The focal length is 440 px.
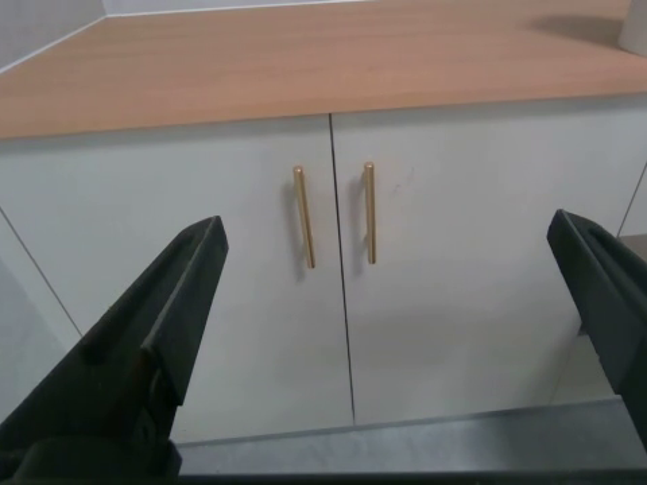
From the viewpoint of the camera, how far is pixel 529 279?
0.67 metres

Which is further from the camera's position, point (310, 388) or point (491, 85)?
point (310, 388)

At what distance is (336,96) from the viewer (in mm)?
466

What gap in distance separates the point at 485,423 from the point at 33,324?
916mm

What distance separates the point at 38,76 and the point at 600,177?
2.489ft

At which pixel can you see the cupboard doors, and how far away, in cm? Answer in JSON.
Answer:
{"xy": [468, 310], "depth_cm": 70.4}

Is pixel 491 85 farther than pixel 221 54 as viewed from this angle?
No

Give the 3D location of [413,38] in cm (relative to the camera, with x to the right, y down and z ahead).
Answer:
(13.9, -31.8, 67.2)

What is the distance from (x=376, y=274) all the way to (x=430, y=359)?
0.25 meters

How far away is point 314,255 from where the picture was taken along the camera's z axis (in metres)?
0.61

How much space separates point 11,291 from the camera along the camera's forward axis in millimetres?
594

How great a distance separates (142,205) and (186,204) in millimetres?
52

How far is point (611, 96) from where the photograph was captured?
0.48 metres

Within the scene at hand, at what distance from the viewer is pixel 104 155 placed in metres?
0.49

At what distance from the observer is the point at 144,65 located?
0.62 m

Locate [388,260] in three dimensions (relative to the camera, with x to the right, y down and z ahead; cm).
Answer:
(9.4, 2.6, 62.4)

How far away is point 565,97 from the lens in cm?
47.3
